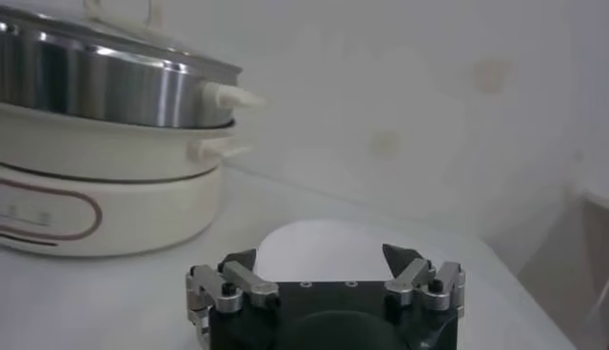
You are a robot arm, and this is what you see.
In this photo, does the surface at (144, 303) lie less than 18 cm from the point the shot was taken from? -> no
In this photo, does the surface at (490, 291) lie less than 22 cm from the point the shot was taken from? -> no
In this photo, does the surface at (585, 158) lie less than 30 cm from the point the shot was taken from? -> no
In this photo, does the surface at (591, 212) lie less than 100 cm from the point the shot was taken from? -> yes
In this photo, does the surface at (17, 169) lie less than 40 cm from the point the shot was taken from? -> yes
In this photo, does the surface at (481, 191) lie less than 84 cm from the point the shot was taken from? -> yes
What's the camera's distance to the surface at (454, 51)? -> about 58.9 cm
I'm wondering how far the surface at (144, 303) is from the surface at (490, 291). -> about 44.4 cm
